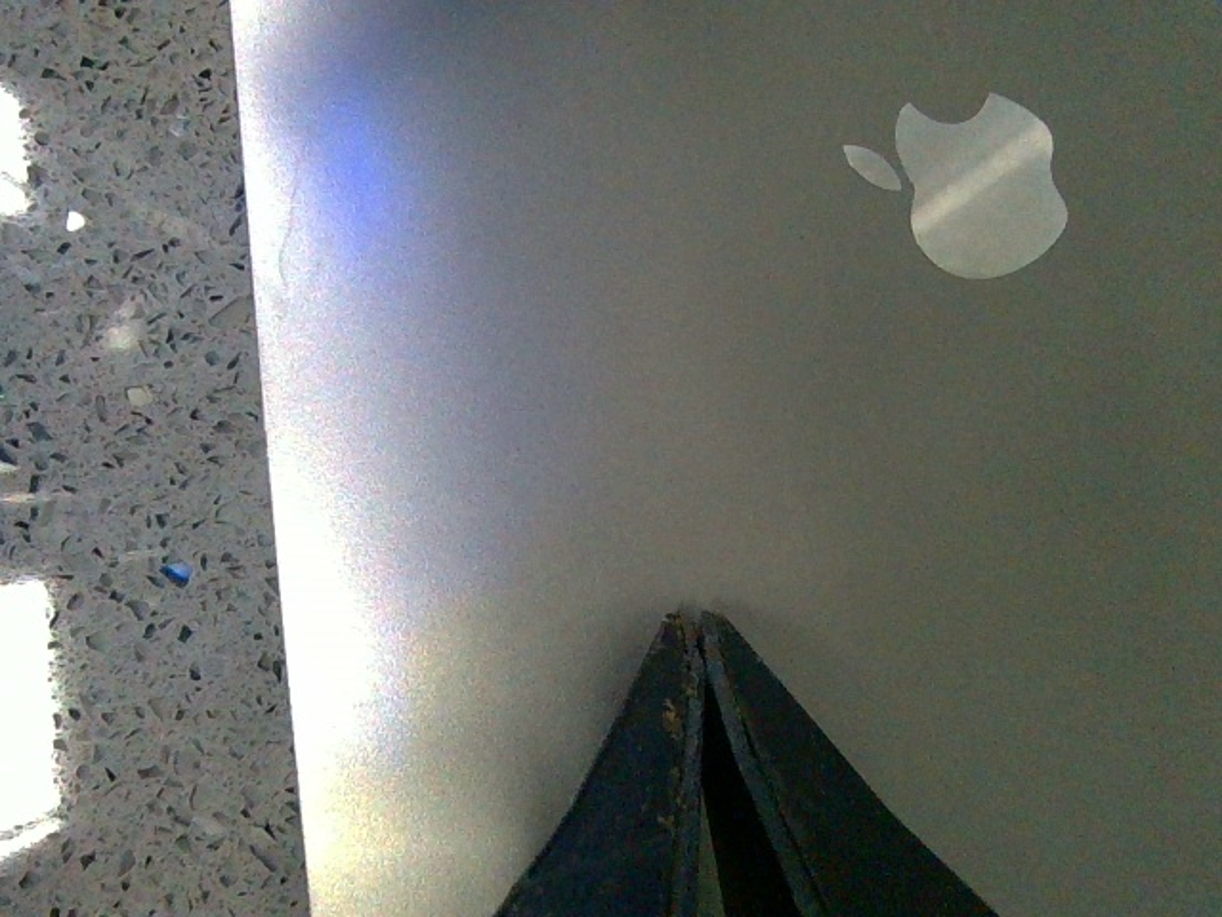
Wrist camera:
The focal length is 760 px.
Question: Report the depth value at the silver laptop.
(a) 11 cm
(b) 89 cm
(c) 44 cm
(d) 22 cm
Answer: a

